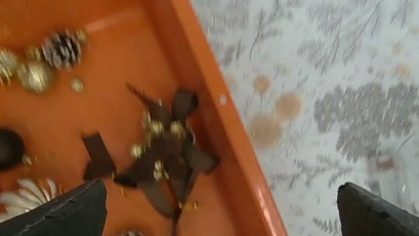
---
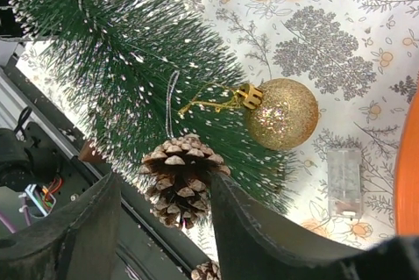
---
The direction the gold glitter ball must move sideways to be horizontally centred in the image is left.
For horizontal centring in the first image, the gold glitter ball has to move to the right.
